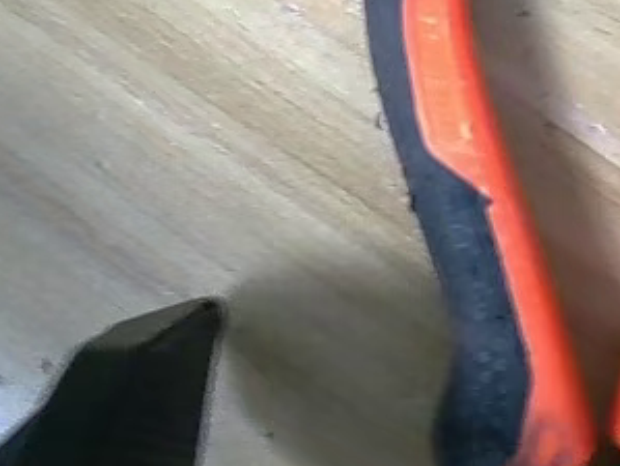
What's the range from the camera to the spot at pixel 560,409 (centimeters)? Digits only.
8.4

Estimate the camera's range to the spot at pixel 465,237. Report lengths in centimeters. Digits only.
8.8

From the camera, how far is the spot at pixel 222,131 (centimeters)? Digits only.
11.3

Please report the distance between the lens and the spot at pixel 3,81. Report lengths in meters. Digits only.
0.118

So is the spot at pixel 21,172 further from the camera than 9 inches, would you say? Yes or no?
No.

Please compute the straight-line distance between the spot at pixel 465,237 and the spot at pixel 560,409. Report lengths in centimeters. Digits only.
2.1

